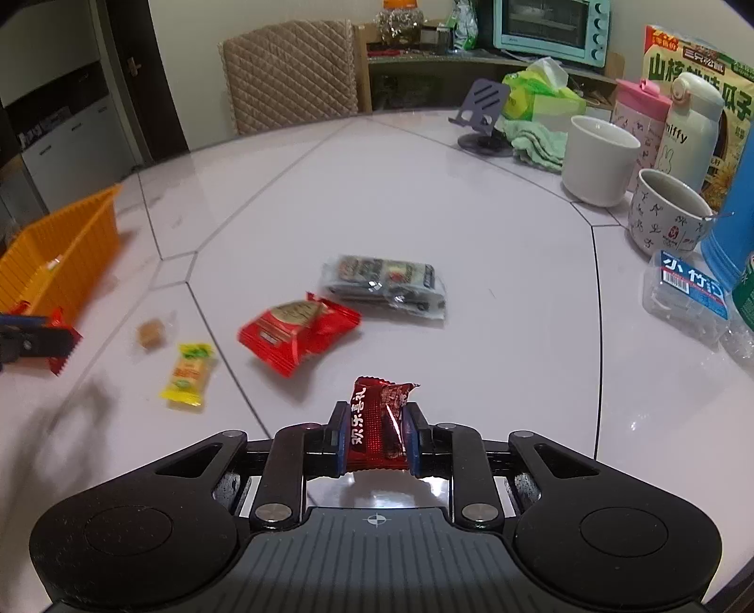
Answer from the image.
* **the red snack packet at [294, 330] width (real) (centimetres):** 3.8
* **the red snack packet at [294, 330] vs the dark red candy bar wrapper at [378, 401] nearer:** dark red candy bar wrapper
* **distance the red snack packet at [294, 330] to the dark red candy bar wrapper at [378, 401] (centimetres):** 8.1
